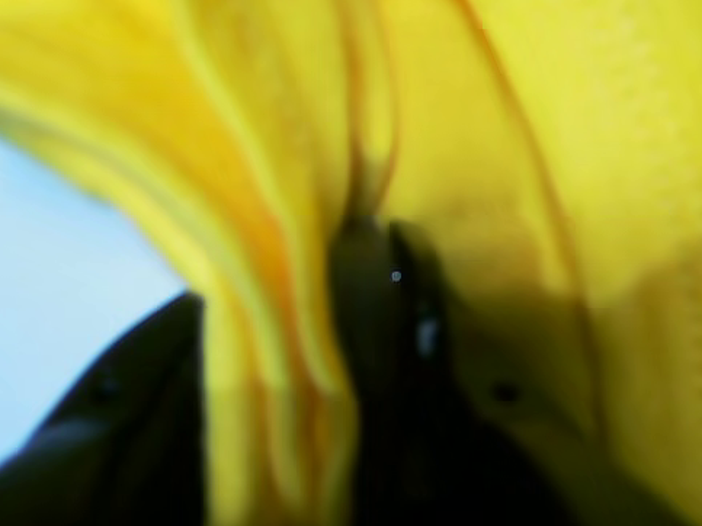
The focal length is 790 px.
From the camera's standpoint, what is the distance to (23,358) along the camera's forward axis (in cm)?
16.9

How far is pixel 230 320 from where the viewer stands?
0.091 metres

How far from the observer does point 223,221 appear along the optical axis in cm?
9.5

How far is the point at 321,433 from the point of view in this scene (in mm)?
91
